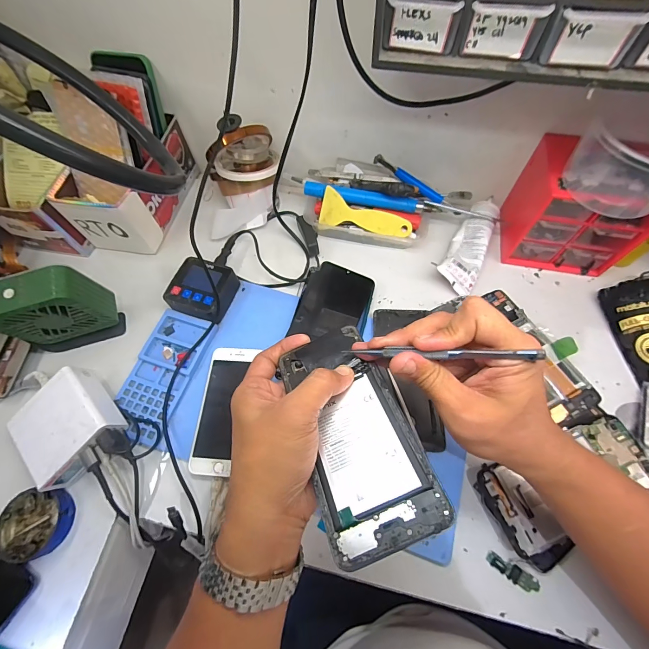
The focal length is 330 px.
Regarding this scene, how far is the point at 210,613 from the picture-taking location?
0.211 metres

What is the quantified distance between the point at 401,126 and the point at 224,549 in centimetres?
47.0

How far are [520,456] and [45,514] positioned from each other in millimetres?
444

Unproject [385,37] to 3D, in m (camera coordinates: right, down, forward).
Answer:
(0.045, -0.214, 0.246)

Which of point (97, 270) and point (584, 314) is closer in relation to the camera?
point (584, 314)

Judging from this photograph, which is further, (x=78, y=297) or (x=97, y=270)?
(x=97, y=270)

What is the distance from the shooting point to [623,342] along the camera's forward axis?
0.396m

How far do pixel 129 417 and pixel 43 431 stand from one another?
0.077 meters

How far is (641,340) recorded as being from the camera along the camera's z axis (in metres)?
0.390

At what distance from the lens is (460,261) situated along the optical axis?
16.87 inches

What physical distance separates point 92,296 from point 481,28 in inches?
17.05

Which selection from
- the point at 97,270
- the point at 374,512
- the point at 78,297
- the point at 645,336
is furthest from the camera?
the point at 97,270

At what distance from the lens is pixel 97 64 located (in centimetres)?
41.8

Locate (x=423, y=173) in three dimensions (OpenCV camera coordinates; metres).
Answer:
(0.142, -0.218, 0.477)

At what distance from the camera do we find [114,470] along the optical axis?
33.4 centimetres

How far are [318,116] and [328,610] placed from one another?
631 millimetres

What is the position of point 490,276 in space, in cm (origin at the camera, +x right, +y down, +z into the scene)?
(22.0, -6.3, 43.7)

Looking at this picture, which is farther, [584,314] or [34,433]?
[584,314]

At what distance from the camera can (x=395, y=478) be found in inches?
8.28

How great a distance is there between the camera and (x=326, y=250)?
472mm

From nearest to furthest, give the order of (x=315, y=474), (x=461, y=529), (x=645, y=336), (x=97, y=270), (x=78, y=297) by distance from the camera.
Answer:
1. (x=315, y=474)
2. (x=461, y=529)
3. (x=78, y=297)
4. (x=645, y=336)
5. (x=97, y=270)

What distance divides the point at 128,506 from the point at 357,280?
0.349 metres

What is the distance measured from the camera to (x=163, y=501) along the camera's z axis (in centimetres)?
35.1
